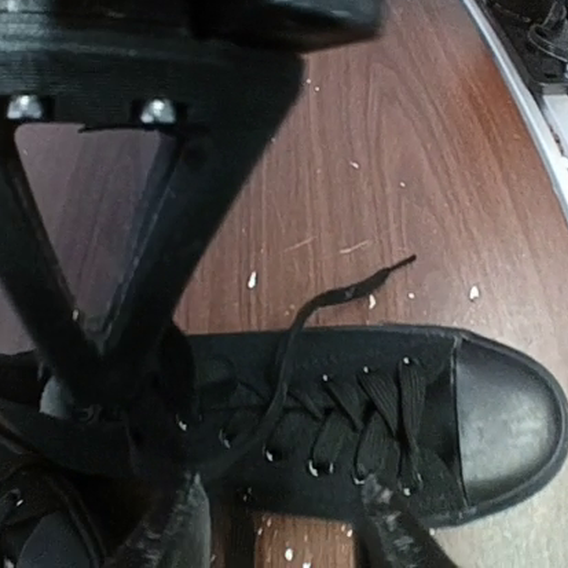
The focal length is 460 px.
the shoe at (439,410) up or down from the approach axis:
down
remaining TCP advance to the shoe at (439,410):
56 mm
